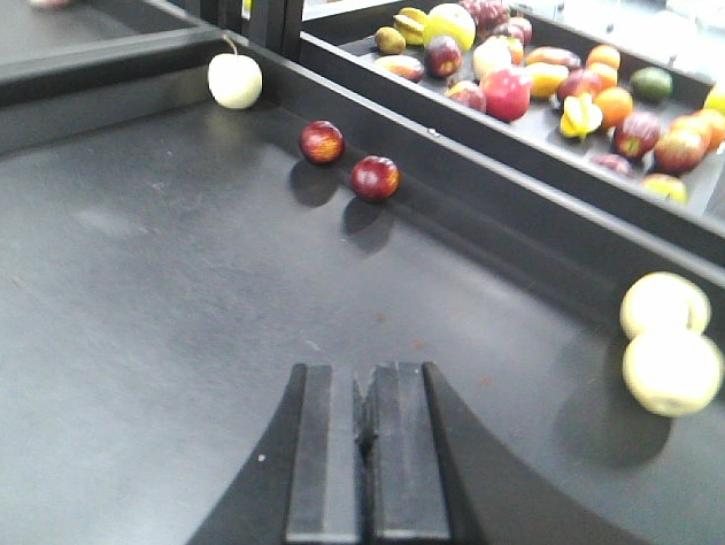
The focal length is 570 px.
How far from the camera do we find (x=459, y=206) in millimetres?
796

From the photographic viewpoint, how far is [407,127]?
805mm

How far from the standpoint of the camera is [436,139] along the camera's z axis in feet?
2.595

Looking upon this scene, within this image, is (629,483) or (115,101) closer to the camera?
(629,483)

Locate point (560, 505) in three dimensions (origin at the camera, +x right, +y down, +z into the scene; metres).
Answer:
(0.026, 0.030, 0.076)

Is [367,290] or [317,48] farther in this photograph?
[317,48]

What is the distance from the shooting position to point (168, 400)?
47.0 centimetres

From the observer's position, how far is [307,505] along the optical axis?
0.073 metres

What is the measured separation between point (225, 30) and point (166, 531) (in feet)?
2.633

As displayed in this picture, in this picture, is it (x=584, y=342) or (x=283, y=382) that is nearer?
(x=283, y=382)

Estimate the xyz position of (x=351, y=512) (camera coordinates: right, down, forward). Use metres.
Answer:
(-0.001, 0.030, 0.073)

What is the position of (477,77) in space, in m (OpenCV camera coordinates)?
(0.237, -0.402, 1.162)

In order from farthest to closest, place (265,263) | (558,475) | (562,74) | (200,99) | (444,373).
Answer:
(562,74)
(200,99)
(265,263)
(444,373)
(558,475)

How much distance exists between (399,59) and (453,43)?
0.497 ft

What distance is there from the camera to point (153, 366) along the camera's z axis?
0.493 meters

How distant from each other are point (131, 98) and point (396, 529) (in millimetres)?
818

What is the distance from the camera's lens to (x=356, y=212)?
739mm

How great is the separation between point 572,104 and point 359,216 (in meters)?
0.543

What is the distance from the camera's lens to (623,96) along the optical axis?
3.482 ft

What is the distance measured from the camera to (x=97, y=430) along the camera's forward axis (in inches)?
17.34

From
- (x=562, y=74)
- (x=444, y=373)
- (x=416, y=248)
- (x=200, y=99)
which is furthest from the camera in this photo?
(x=562, y=74)

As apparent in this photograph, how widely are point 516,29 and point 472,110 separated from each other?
529 millimetres

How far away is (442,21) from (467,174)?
0.536m
